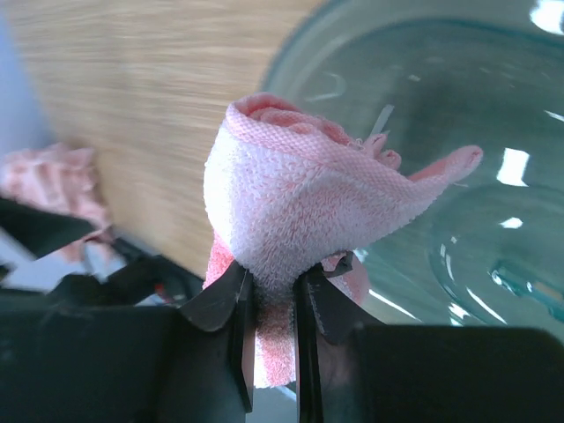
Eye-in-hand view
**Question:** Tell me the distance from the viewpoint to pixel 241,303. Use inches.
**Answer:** 3.3 inches

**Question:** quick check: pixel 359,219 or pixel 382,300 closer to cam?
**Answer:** Pixel 359,219

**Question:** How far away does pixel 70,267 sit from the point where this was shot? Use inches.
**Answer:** 29.9 inches

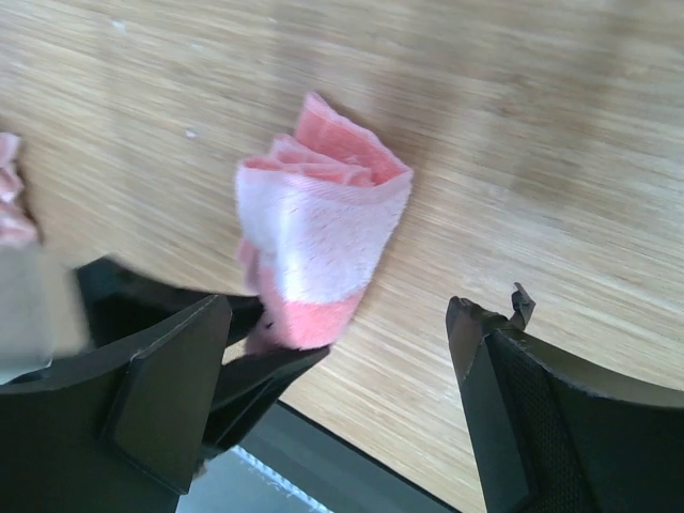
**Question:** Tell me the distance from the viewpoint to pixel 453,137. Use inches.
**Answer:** 7.1 inches

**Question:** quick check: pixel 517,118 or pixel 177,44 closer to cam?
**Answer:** Pixel 517,118

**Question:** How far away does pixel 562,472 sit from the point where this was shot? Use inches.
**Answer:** 2.9 inches

